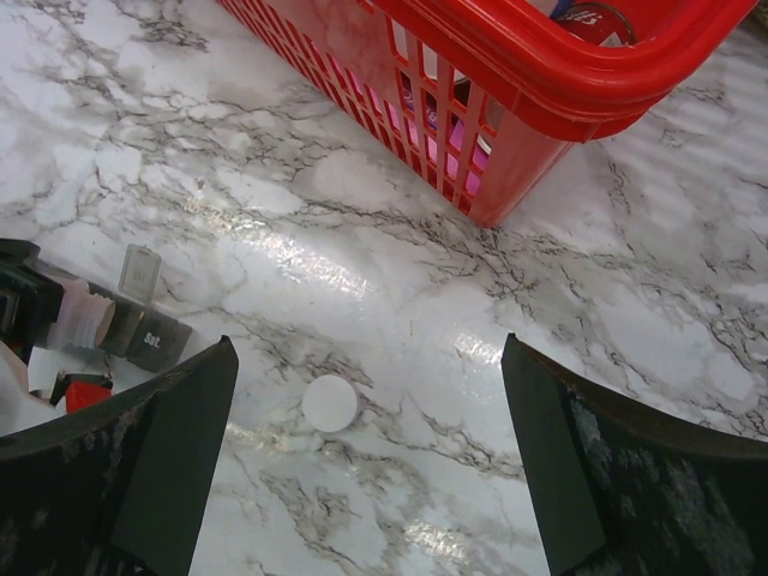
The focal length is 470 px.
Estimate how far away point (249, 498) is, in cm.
32.8
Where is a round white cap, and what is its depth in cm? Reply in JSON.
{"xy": [329, 405], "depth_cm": 32.3}
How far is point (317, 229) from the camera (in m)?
0.356
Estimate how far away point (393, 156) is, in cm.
36.0
